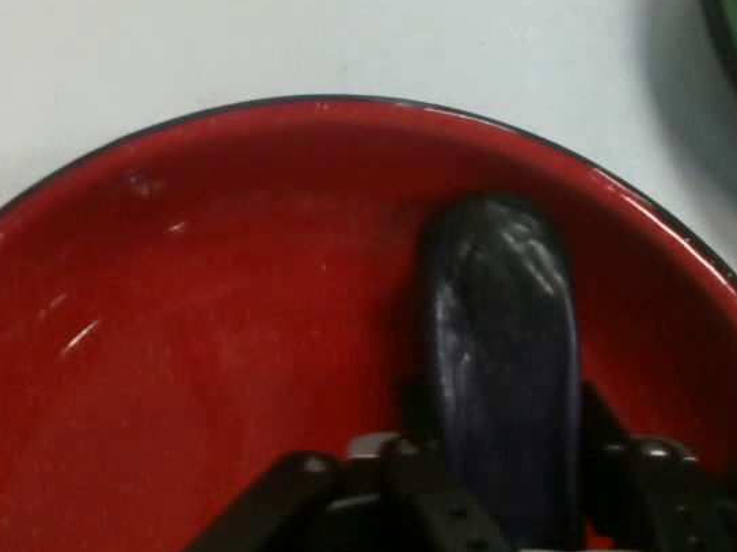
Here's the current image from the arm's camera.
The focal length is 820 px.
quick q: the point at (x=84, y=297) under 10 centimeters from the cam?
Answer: No.
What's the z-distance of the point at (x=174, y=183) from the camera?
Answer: Approximately 20.7 centimeters.
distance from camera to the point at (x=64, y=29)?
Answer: Approximately 25.8 centimeters.
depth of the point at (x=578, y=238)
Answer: Approximately 20.3 centimeters.
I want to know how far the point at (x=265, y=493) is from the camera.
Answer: Approximately 12.2 centimeters.
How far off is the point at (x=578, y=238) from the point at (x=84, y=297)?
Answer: Approximately 12.7 centimeters.
